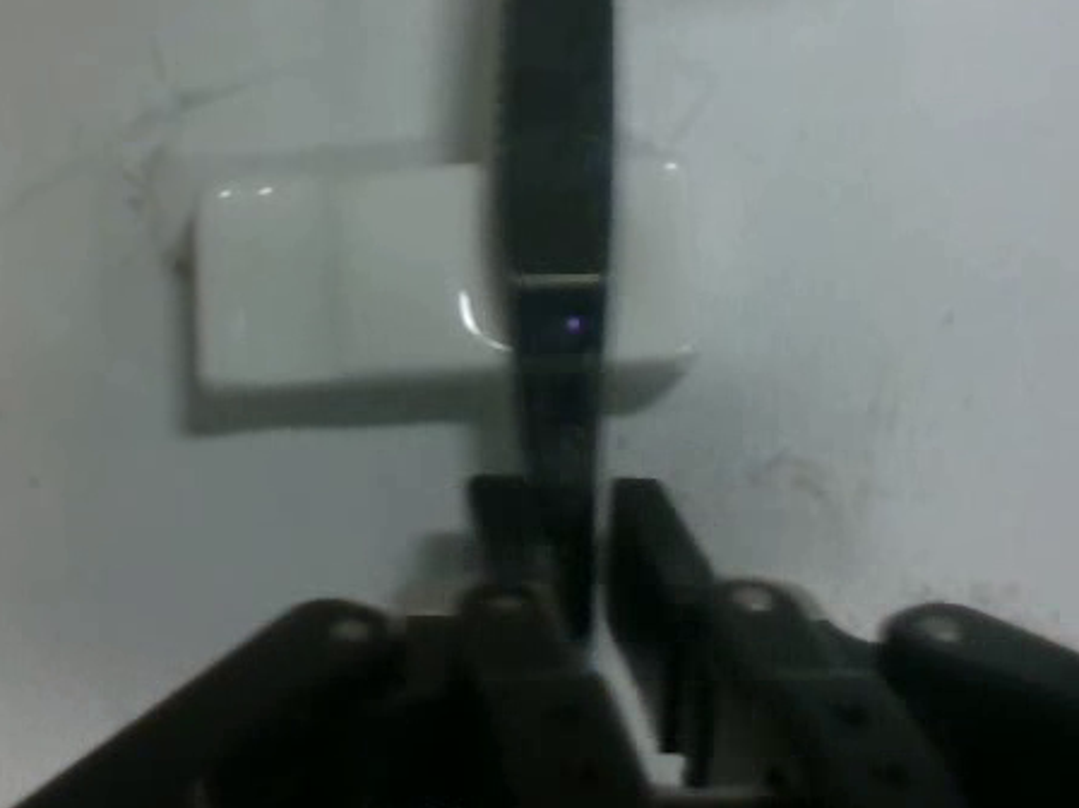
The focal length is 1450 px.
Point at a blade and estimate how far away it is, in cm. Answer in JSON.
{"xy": [556, 56], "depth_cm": 21.3}
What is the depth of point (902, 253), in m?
0.229
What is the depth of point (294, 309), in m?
0.213
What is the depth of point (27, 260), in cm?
23.1
